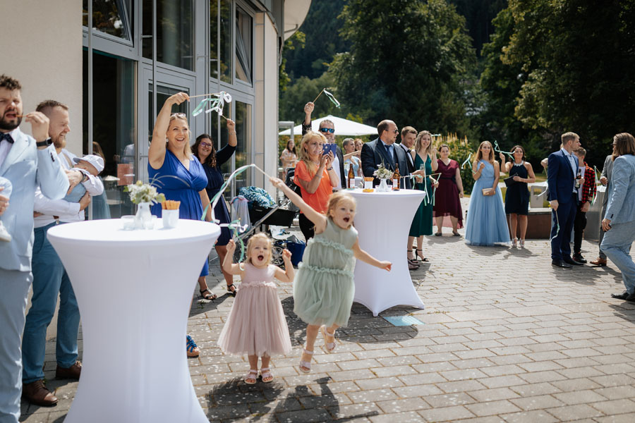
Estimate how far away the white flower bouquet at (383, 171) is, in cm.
649.6
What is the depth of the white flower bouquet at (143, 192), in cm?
338.9
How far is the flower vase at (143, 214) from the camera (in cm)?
332.6
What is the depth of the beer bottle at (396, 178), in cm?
663.1
